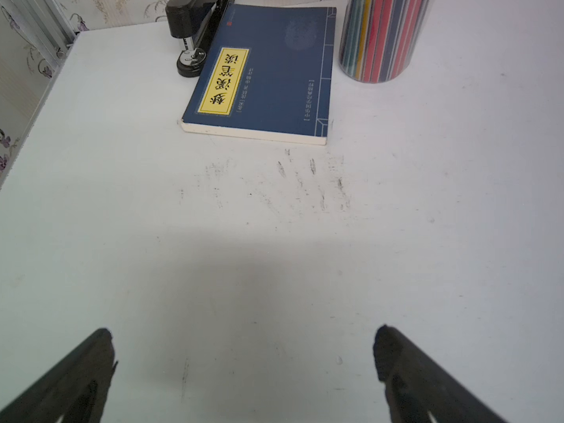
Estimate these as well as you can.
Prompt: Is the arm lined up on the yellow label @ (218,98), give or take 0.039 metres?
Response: No

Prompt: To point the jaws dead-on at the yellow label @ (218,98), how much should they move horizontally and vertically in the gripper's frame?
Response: Left by 0.029 metres, then up by 0.048 metres

